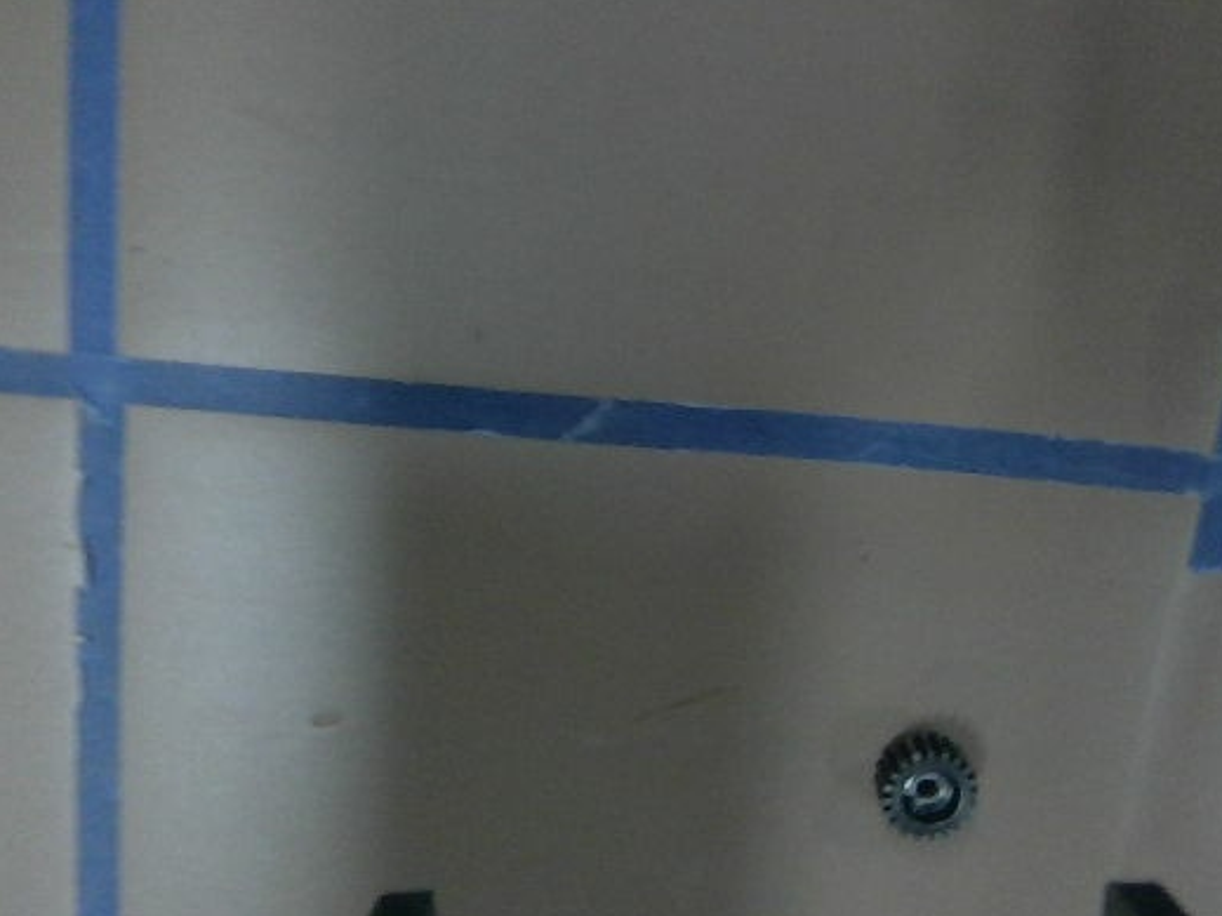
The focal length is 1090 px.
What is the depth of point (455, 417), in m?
0.23
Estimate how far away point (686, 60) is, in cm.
21.7
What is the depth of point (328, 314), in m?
0.23
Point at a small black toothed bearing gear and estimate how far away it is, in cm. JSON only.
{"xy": [924, 778], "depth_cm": 24.7}
